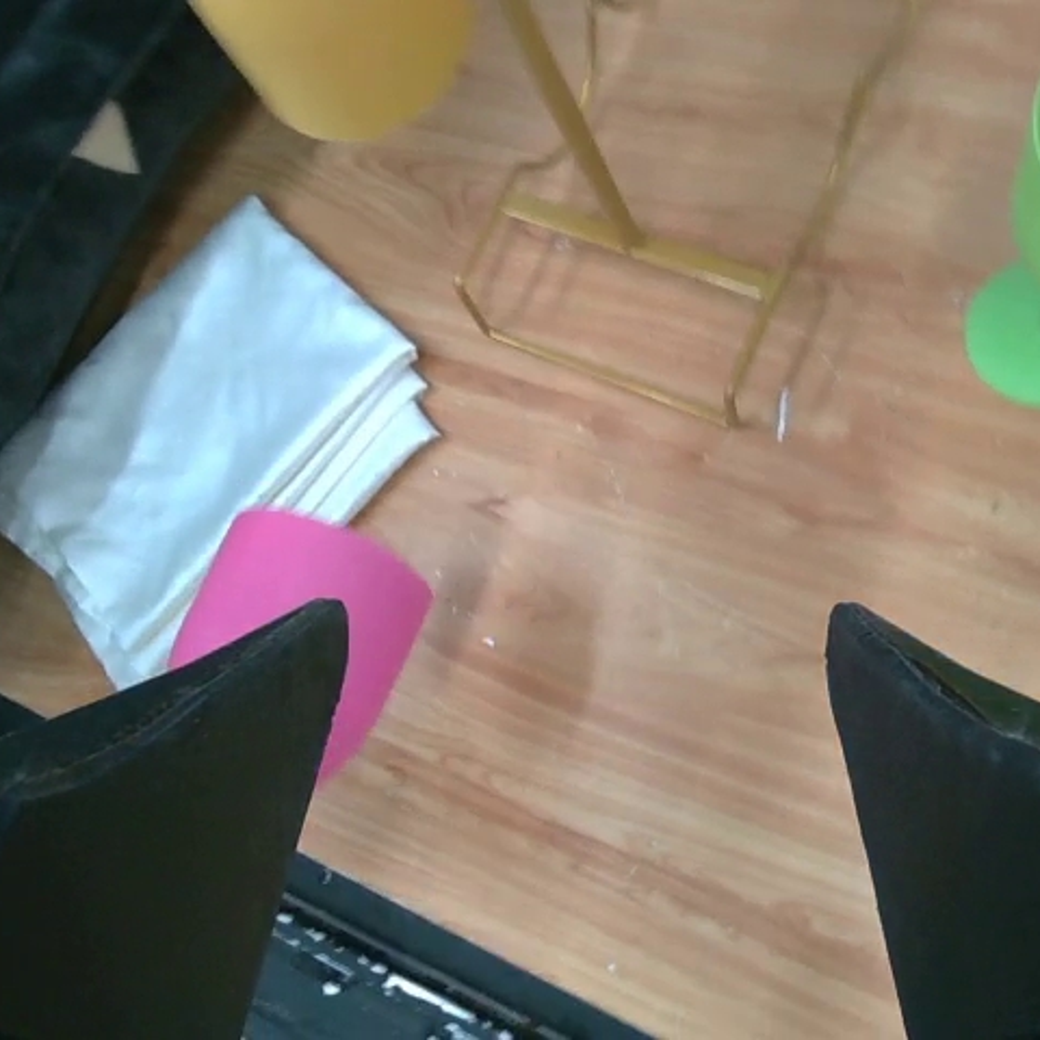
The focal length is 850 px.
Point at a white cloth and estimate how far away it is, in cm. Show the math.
Position in the image: (252, 384)
Edges: (59, 591), (359, 299)
Apparent span = sqrt((359 - 59)^2 + (591 - 299)^2) = 419 px
Real span: about 23.6 cm
Depth = focal length * real span / apparent span = 850 * 23.6 / 419 = 47.9 cm
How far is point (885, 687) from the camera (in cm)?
11.9
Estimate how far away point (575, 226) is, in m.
0.408
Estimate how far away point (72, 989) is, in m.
0.076
